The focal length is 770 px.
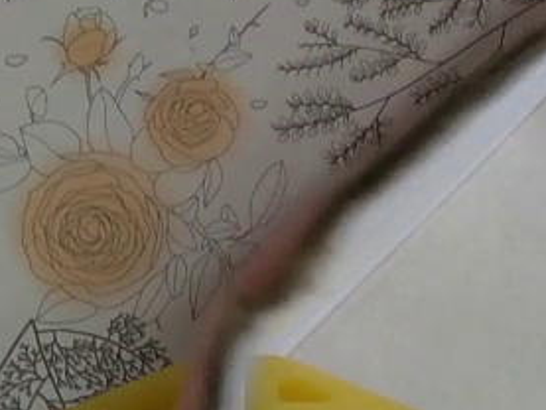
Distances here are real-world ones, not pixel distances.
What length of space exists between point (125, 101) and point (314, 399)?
0.151 m

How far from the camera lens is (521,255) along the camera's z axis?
22.6 centimetres

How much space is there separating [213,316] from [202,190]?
35 millimetres

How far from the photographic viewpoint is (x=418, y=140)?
231mm

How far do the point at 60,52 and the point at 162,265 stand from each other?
6.9cm

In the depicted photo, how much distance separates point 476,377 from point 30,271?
0.400 ft

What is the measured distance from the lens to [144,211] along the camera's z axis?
21.2cm

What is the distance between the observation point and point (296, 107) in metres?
0.227

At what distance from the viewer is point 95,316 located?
0.665 feet

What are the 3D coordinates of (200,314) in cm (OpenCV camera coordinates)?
(-2.0, 2.9, 20.8)

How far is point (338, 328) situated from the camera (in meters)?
0.213

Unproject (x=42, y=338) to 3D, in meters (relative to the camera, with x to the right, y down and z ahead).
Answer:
(-0.060, 0.034, 0.199)

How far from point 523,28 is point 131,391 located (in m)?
0.203

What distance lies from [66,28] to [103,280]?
75mm

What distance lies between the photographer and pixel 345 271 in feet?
0.714

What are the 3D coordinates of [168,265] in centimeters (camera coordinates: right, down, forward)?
(-2.9, 1.6, 20.9)

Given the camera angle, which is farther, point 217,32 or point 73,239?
point 217,32

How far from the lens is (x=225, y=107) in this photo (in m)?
0.223

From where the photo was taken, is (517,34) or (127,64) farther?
(517,34)

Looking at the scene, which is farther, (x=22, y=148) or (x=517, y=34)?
(x=517, y=34)

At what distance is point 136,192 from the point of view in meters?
0.212
